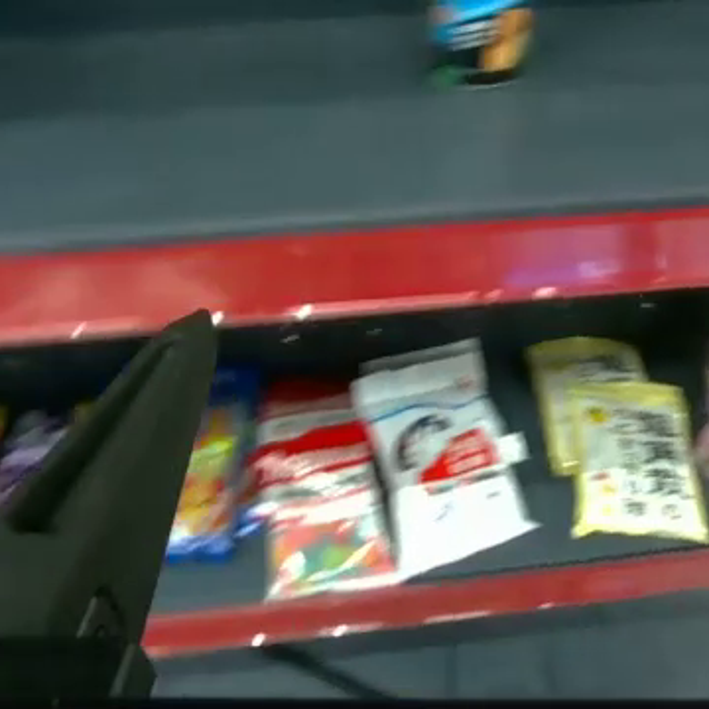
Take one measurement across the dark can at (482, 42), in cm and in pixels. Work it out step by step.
True size ≈ 6.1 cm
Edges: (432, 42), (528, 42)
Size in pixels = 528 - 432 = 96 px
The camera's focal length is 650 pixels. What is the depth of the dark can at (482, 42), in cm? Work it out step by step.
Distance from the camera = focal length * true size / size in pixels = 650 * 6.1 / 96 = 41.3 cm
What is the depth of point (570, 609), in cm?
99.0
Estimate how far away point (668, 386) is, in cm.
74.6
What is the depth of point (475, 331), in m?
0.792
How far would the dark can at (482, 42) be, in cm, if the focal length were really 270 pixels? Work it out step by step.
Distance from the camera = focal length * true size / size in pixels = 270 * 6.1 / 96 = 17.2 cm
